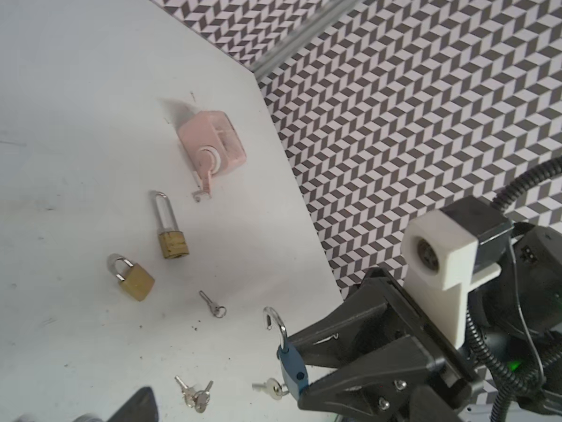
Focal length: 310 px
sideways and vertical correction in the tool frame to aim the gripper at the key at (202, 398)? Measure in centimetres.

The sideways and vertical offset from the gripper's axis to the key at (202, 398) is 7.4 centimetres to the left and 19.3 centimetres down.

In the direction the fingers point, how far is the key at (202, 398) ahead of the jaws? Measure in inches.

It's 5.6 inches.

